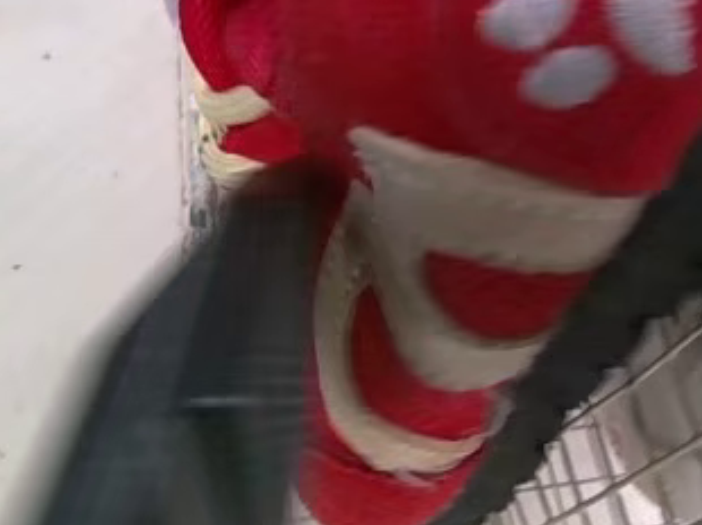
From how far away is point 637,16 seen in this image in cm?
6.1

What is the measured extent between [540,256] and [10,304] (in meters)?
0.185

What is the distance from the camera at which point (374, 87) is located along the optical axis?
0.068 meters

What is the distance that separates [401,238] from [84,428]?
0.030m

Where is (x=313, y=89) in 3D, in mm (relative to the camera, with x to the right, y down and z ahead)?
(-3, -14, 71)

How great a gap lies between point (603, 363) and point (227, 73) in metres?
0.051

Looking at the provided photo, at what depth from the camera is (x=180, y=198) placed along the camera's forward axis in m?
0.253

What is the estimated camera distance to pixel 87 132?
0.256m

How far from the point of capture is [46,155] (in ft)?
0.824

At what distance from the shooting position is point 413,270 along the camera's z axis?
0.082 meters

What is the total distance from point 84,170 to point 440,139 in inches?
7.91

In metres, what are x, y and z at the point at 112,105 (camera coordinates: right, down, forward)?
(-0.069, -0.046, 0.262)

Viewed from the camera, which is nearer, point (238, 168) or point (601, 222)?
point (601, 222)

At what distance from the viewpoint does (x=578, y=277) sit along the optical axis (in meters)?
0.078

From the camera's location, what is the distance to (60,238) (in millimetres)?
242

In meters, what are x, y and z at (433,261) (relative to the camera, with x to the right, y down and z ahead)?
(0.008, 0.000, 0.080)

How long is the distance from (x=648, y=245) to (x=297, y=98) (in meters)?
0.033

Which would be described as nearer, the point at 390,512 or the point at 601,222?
the point at 601,222

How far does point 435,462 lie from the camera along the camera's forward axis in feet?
0.365
